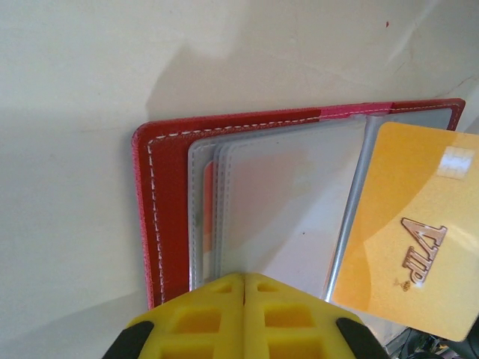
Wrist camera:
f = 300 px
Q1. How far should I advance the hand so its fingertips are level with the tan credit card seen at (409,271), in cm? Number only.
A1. 1.5

